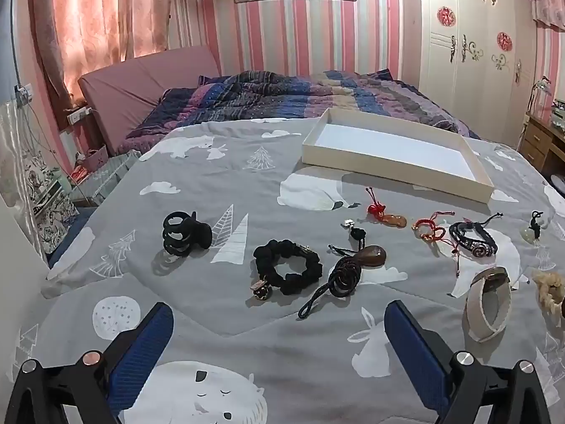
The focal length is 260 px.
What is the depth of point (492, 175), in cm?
38.3
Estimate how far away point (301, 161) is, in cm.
41.6
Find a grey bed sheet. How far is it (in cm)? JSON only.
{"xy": [317, 406], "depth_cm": 15.5}
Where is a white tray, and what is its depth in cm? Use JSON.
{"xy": [380, 146], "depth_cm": 45.9}
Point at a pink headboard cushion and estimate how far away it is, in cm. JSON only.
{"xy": [122, 93], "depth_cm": 129.0}
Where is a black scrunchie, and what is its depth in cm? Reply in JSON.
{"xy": [266, 255], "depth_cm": 25.2}
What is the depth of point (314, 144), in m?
0.455
